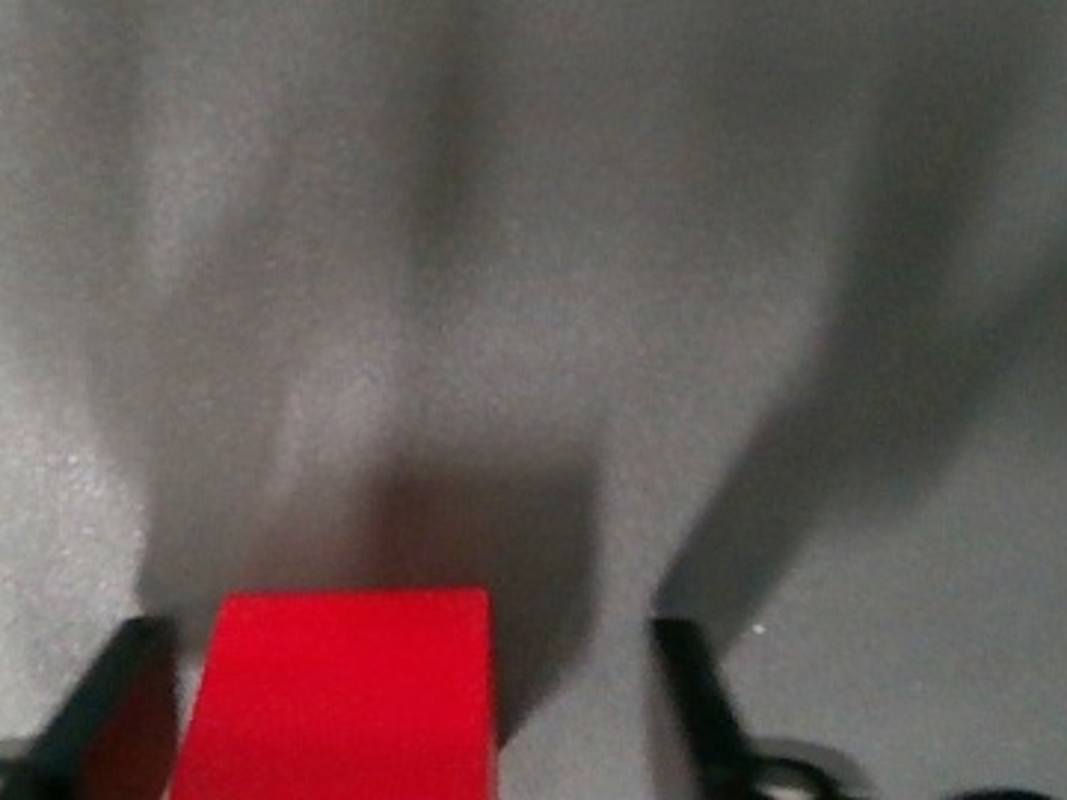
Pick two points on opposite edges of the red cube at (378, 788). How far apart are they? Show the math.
Physical size ≈ 3.5 cm
Opposite edges: (169, 791), (495, 787)
Size in the image = √((495 − 169)² + (791 − 787)²) = 326 px
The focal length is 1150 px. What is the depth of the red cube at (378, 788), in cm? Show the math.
Distance from the camera = focal length × physical size / size in the image = 1150 × 3.5 / 326 = 12.3 cm
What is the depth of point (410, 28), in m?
0.111
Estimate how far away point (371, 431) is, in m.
0.135
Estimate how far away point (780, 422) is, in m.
0.133
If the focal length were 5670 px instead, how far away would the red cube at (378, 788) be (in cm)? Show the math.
Distance from the camera = focal length × physical size / size in the image = 5670 × 3.5 / 326 = 60.9 cm
